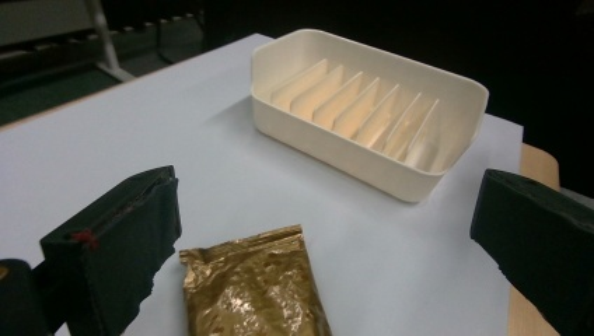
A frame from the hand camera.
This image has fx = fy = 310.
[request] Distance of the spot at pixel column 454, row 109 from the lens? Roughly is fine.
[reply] About 35 cm.
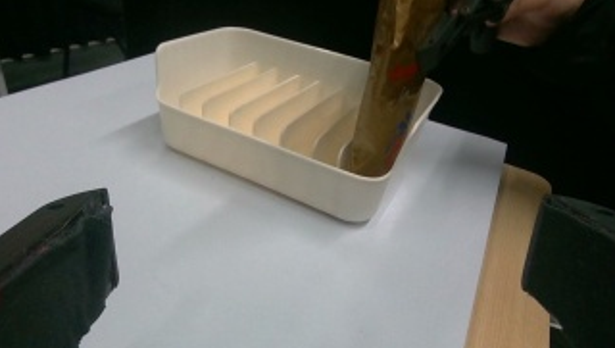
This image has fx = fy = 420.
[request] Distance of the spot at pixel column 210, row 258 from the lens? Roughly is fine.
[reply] About 28 cm.
